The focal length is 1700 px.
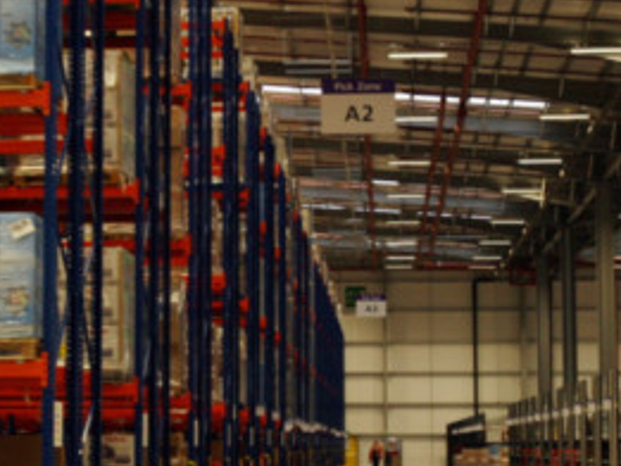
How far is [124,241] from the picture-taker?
15256mm

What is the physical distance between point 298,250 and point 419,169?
489 inches

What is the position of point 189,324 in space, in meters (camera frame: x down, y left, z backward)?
(0.91, 1.21, -16.99)

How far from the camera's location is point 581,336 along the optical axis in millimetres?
64741

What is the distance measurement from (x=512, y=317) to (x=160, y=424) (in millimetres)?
51528

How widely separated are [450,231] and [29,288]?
48750 mm

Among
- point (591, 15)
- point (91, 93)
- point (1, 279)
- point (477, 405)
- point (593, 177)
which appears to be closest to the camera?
point (1, 279)

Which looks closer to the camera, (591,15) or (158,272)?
(158,272)

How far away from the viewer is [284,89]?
38.0 meters

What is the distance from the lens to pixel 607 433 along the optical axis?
26615 mm

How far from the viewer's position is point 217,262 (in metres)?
20.0

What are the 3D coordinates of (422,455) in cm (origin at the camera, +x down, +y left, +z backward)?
(843, -422, -6500)

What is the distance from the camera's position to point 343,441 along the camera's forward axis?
60.9 m

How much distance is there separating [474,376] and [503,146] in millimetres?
22844

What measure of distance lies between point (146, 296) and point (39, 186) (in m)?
2.50

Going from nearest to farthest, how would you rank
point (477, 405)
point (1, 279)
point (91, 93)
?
1. point (1, 279)
2. point (91, 93)
3. point (477, 405)

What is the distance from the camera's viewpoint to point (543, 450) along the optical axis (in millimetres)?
35105

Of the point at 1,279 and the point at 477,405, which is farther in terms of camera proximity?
the point at 477,405

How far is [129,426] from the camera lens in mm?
15235

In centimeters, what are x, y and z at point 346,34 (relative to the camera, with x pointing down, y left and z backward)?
(-386, -69, -3302)

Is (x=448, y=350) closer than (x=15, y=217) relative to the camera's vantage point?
No

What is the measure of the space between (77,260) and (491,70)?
25.1 meters

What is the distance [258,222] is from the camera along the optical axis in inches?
907
